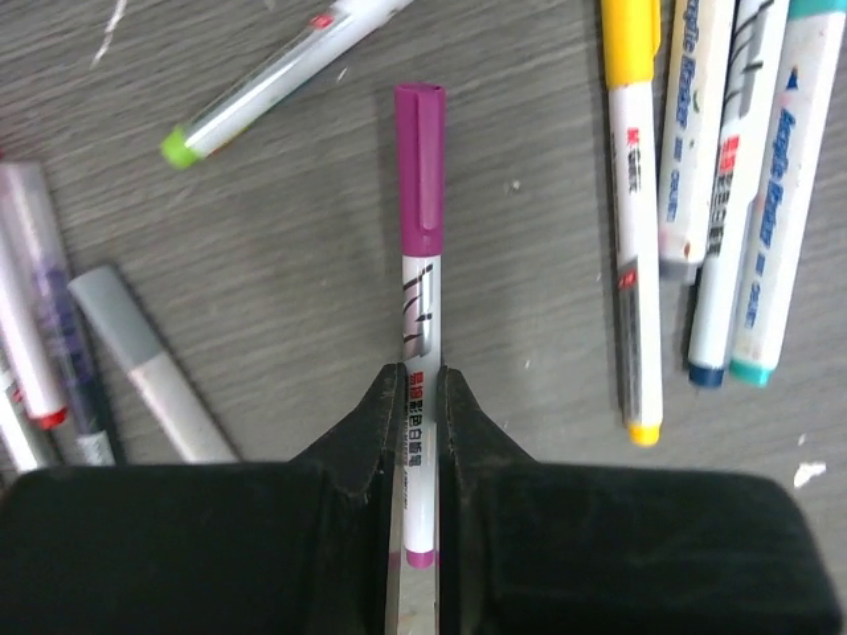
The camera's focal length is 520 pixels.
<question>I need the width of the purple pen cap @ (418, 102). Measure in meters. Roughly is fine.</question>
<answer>0.01</answer>
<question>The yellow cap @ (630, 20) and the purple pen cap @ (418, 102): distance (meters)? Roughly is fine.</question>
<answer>0.05</answer>
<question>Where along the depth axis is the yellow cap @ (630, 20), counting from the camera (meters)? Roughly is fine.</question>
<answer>0.12</answer>
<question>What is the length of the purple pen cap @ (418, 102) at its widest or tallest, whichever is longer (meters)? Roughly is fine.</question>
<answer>0.04</answer>
